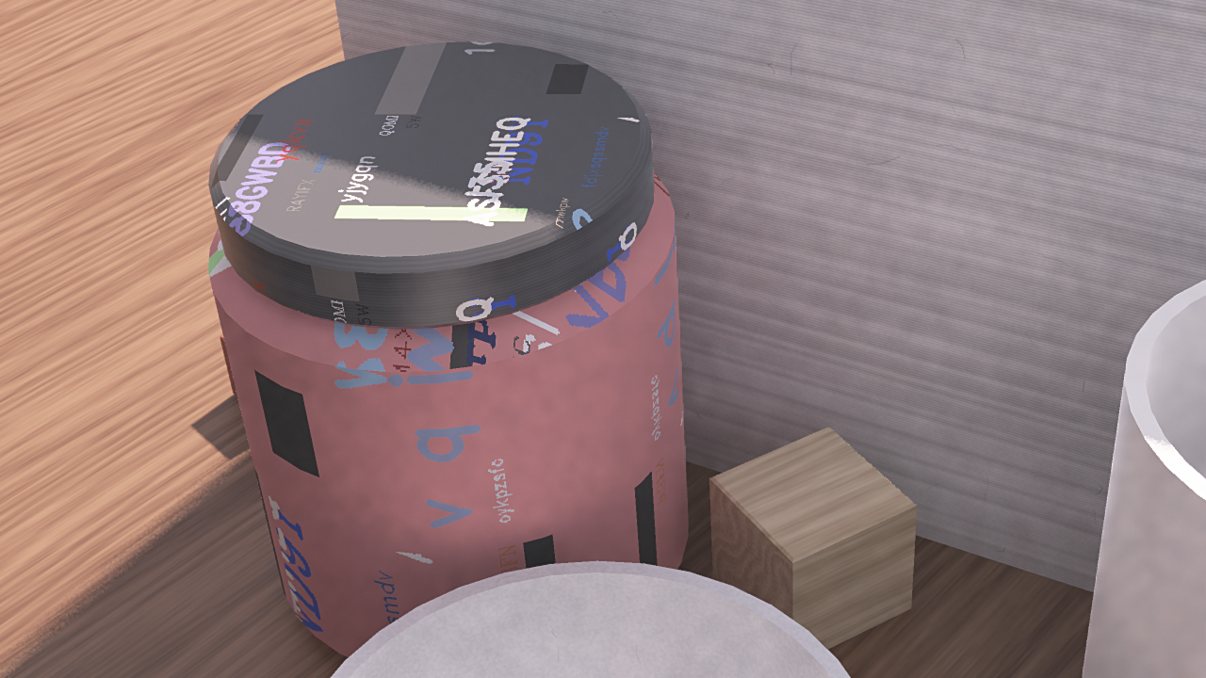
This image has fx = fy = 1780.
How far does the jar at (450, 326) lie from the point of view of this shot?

30.5cm.

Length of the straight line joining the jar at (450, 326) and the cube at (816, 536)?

8.7cm.

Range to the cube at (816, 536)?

34.2cm.

